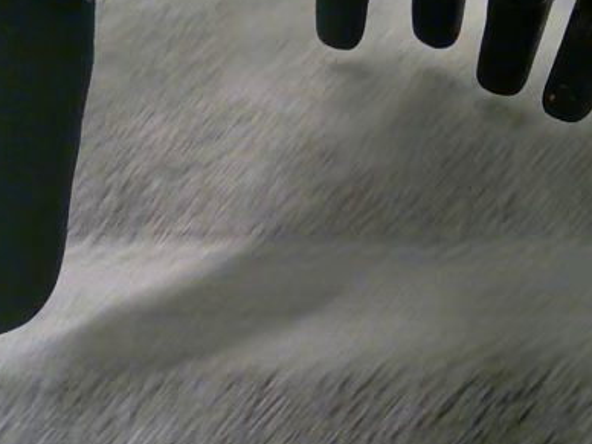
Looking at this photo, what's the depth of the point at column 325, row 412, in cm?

11.5 cm

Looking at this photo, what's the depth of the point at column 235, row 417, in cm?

11.5 cm

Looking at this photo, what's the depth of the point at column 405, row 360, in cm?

12.0 cm

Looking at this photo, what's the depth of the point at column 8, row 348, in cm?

12.9 cm

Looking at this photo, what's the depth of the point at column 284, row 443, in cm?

11.1 cm

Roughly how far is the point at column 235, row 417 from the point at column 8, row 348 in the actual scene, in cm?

5.3 cm

